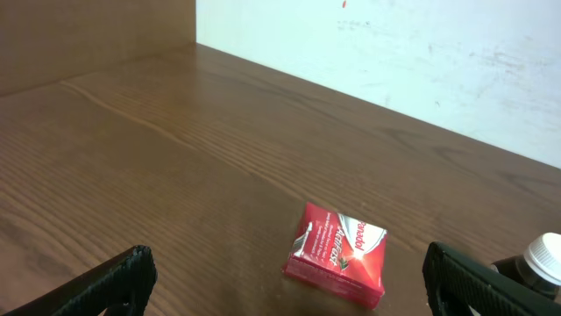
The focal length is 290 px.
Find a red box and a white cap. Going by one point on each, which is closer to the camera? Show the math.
Red box: at (336, 259), depth ~ 24.6 cm
White cap: at (542, 254), depth ~ 19.0 cm
Compare the depths: 19.0 < 24.6
Answer: white cap
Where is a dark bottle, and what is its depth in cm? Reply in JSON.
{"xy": [532, 268], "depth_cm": 19.4}
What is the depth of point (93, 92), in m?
0.462
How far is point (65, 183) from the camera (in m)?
0.307
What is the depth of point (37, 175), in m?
0.309
